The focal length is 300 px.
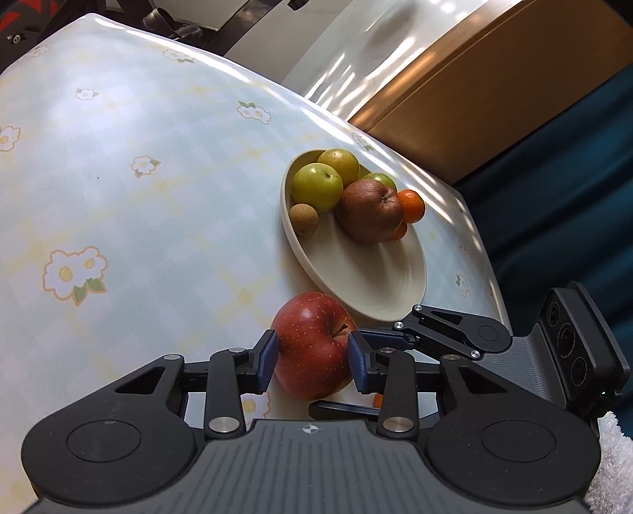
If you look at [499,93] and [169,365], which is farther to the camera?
[499,93]

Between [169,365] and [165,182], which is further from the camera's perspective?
[165,182]

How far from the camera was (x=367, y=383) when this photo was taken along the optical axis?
0.338ft

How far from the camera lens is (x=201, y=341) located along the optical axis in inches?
7.06

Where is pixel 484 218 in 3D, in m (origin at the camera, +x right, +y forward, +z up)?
(0.464, 0.695, 0.134)

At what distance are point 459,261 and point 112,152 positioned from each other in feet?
1.738

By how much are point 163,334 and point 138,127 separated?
182mm

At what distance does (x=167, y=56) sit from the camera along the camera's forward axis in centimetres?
26.6

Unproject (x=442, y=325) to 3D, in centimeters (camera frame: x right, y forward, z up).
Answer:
(10.4, 21.6, -4.6)

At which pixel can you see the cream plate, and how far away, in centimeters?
(380, 285), 30.8 centimeters

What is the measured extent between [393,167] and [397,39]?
0.329 metres

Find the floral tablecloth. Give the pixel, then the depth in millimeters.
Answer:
[139, 222], 182 millimeters

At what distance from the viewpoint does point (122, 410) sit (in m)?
0.056

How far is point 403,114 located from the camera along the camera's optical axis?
49.0 centimetres

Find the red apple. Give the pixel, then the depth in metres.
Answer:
(315, 346), 0.151 metres

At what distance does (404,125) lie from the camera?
51.3 centimetres

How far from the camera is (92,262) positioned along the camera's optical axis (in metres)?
0.151

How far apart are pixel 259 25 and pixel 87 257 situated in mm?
996

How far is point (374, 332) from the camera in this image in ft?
0.699

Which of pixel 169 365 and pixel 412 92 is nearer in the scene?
pixel 169 365
